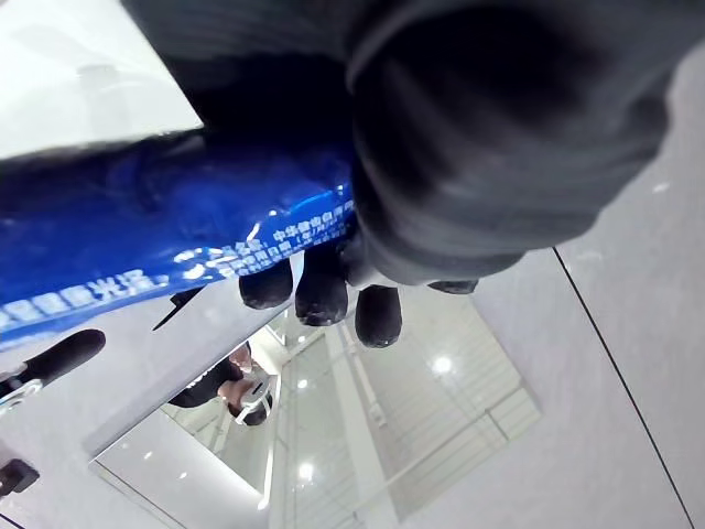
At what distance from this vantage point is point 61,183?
6.3cm

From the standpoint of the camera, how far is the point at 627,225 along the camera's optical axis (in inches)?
22.95

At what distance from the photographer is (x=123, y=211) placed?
0.068 metres

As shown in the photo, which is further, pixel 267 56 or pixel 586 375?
pixel 586 375

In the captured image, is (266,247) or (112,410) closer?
(266,247)

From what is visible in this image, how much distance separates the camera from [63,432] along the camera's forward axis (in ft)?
1.751

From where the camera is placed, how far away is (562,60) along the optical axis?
44mm

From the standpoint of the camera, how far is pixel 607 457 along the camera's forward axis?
0.750 meters

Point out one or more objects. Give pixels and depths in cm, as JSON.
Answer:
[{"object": "blue tube", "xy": [143, 233], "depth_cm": 7.6}]

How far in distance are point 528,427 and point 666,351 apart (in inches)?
12.29

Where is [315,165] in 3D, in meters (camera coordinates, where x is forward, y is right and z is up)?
(0.091, -0.012, 0.030)

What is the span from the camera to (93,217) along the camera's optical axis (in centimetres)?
6.7

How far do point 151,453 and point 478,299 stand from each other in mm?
641

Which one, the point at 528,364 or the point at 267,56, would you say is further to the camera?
the point at 528,364

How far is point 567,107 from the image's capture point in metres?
0.048

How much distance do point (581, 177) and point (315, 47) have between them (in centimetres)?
5.3

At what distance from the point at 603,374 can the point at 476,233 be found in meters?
0.807

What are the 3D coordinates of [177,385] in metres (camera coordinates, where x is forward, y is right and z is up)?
(0.561, -0.306, -0.181)
